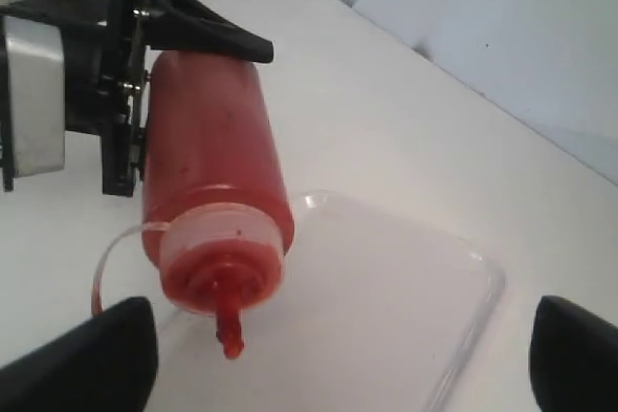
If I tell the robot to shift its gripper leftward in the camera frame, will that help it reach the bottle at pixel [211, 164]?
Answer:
yes
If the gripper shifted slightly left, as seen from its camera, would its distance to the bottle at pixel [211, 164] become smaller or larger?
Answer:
smaller
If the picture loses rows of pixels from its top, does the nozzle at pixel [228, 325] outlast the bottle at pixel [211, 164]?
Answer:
yes
